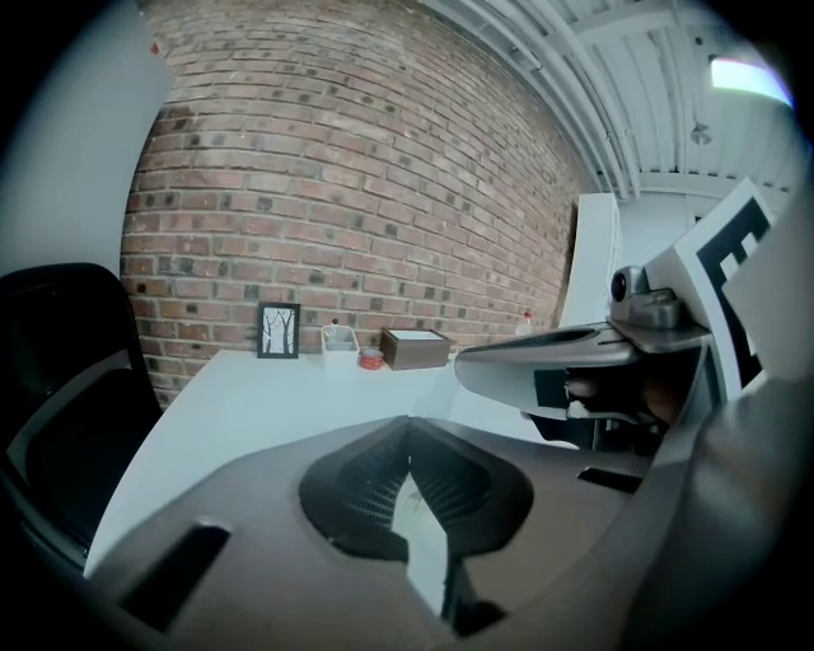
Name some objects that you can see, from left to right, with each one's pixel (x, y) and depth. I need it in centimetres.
1. black picture frame: [271, 317]; 44.9 cm
2. white container: [340, 347]; 51.5 cm
3. red jar: [372, 359]; 51.7 cm
4. brown tissue box: [402, 349]; 53.4 cm
5. clear bottle: [523, 327]; 75.3 cm

